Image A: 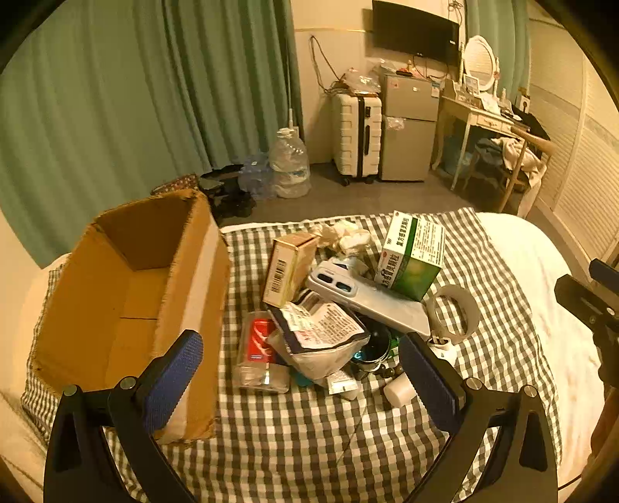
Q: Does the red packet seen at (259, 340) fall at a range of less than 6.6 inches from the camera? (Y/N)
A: N.
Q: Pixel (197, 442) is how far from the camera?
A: Estimated at 8.2 inches.
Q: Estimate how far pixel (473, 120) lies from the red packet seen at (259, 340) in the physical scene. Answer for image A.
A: About 70.7 inches.
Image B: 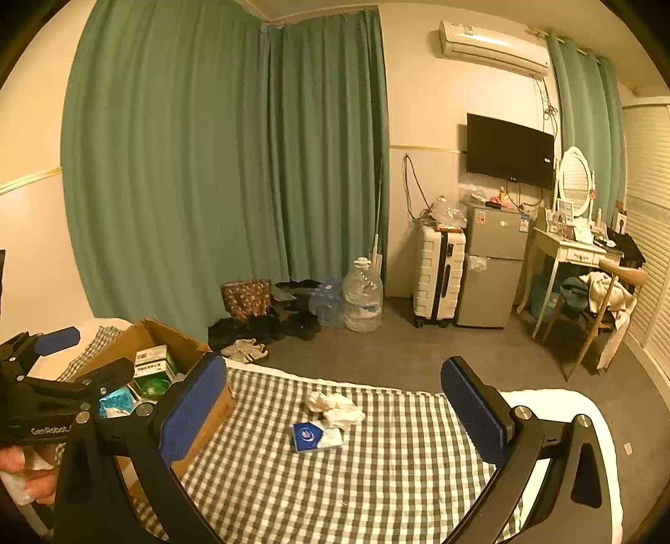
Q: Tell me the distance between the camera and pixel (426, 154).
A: The depth is 61.0 inches.
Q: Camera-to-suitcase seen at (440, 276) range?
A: The depth is 57.4 inches.
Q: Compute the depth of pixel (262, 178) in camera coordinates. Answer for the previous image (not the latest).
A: Roughly 56.4 inches from the viewpoint.
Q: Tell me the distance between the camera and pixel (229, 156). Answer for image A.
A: 72.4 inches or so.
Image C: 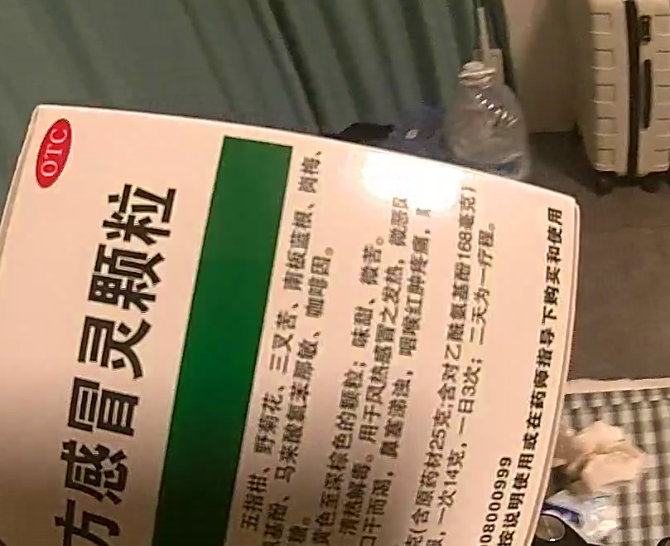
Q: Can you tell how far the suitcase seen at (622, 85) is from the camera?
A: 47.6 inches or so.
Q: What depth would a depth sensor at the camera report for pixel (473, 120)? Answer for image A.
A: The camera is 41.4 inches from pixel (473, 120).
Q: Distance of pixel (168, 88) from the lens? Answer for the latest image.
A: Close to 54.2 inches.
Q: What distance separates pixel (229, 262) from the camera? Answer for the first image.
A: Approximately 13.7 inches.
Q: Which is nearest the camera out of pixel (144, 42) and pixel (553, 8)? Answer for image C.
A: Pixel (144, 42) is closer to the camera.
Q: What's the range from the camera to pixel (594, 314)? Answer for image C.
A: The camera is 46.5 inches from pixel (594, 314).
